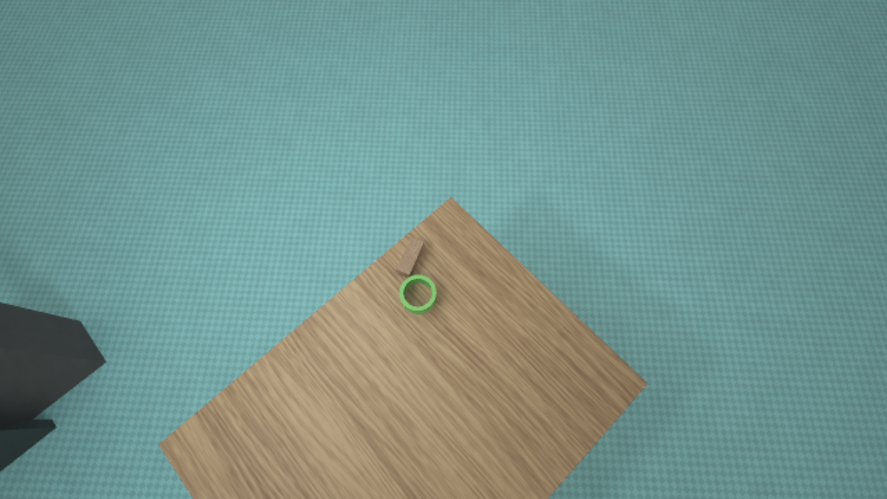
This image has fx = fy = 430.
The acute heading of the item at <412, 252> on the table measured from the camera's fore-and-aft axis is 23°.
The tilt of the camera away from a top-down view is 20°.
